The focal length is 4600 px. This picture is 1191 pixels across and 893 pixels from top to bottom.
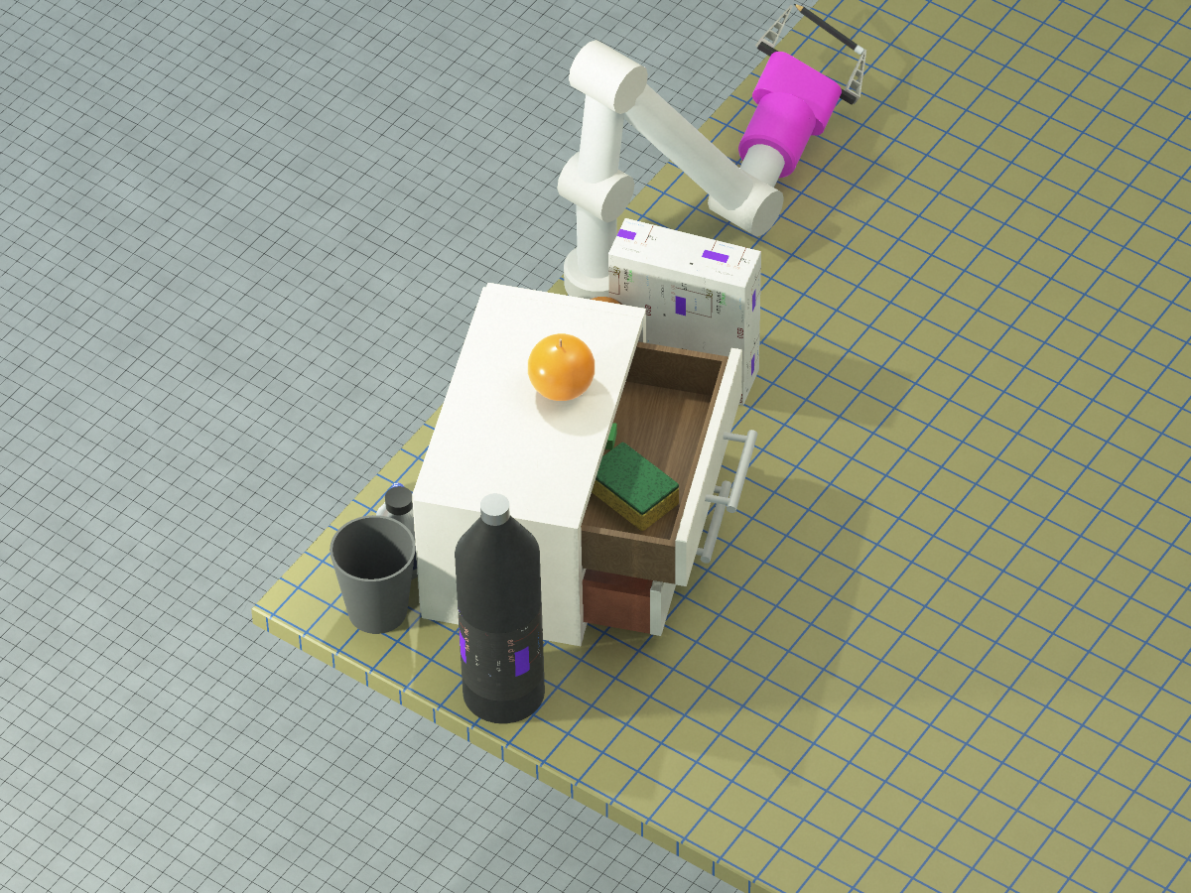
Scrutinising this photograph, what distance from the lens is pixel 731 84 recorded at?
21.857 feet

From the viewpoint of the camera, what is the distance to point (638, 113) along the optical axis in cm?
510.2

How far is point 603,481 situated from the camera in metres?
4.928

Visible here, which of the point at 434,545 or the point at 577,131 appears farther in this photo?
the point at 577,131

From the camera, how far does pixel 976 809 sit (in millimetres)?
4816

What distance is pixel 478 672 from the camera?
484.0 centimetres

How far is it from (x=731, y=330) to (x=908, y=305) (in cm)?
28.1

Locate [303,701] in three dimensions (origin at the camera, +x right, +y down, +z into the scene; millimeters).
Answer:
(-377, 328, 5941)

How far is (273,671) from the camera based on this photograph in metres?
5.974

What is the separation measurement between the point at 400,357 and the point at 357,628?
137.9cm

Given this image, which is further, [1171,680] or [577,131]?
[577,131]

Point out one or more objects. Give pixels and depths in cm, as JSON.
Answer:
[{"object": "pencil", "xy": [830, 29], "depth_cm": 544.8}, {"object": "cup", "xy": [374, 571], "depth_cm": 499.9}]

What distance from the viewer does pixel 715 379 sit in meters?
5.029

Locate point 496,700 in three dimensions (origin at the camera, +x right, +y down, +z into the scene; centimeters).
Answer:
(-10.4, 26.8, 486.7)

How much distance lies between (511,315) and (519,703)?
1.435 ft

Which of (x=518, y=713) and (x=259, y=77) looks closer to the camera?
(x=518, y=713)

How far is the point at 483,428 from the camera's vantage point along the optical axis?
490.7 cm

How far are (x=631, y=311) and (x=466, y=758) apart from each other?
1042 millimetres
